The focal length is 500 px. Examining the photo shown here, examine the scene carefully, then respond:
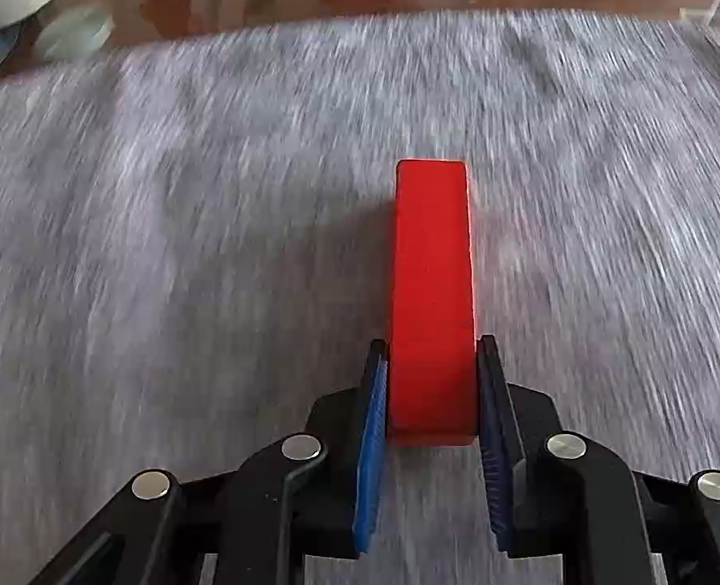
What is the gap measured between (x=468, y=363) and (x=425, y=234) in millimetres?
36

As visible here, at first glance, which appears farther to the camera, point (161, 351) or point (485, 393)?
point (161, 351)

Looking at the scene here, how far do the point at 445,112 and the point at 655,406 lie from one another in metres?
0.126

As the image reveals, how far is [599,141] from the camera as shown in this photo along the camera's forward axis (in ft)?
0.557

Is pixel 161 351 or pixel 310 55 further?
pixel 310 55

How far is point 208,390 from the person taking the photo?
130 mm

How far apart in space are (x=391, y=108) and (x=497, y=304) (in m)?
0.083

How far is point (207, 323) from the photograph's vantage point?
0.138 meters

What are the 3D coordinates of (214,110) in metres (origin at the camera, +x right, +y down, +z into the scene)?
(-0.056, -0.065, 0.170)

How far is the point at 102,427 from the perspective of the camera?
124 mm

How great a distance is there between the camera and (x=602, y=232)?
154 mm

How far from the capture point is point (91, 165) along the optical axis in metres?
0.158

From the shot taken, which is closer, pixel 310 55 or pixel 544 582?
pixel 544 582

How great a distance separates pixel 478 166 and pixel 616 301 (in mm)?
66

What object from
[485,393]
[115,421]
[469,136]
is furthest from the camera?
[469,136]

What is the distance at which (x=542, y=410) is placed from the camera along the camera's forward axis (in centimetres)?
9.0

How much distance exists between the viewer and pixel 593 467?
7.1 centimetres

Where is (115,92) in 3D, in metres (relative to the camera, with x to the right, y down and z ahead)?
(-0.103, -0.076, 0.172)

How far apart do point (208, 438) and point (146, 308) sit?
4.3 centimetres

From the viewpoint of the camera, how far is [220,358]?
0.134 m

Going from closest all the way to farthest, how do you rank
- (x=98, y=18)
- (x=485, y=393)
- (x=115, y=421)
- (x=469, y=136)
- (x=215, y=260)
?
1. (x=485, y=393)
2. (x=115, y=421)
3. (x=215, y=260)
4. (x=469, y=136)
5. (x=98, y=18)

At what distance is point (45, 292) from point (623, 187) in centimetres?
20.6

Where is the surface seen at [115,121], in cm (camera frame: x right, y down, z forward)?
(-9.7, -6.1, 16.6)
